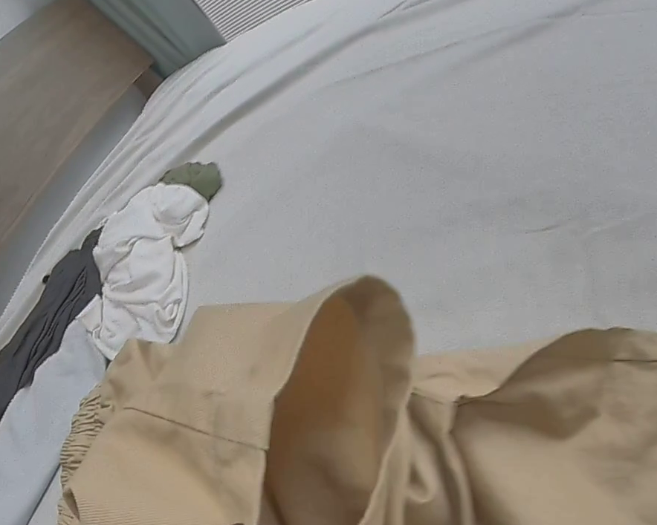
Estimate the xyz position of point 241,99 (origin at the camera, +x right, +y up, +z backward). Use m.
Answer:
(-0.144, 0.294, -0.663)

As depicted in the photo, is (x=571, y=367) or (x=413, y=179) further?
(x=413, y=179)

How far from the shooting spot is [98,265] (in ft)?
1.447

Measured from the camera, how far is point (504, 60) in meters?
0.381

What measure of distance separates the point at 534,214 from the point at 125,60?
1378 mm

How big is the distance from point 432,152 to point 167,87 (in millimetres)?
1111

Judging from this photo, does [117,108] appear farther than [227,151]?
Yes

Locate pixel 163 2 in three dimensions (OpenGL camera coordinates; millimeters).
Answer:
(-476, 854, -1056)

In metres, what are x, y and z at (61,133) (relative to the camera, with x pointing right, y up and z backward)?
(-0.735, 0.402, -0.919)

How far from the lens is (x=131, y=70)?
3.808ft

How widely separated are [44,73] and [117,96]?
24.5 centimetres

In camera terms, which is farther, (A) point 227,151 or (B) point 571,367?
(A) point 227,151

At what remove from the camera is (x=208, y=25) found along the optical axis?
1153 mm

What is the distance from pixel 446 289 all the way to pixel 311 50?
1.897 feet

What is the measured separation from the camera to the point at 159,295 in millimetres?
372

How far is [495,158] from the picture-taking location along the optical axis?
30.2cm

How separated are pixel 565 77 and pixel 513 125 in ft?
0.277

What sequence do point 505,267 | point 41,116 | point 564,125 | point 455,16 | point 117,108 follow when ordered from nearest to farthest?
point 505,267
point 564,125
point 455,16
point 41,116
point 117,108

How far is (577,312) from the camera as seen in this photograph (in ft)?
0.657

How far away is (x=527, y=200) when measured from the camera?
0.263 metres

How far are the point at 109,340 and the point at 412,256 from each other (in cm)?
32.7

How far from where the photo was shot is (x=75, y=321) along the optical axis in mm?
420

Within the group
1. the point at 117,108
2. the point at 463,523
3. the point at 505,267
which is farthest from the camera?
the point at 117,108
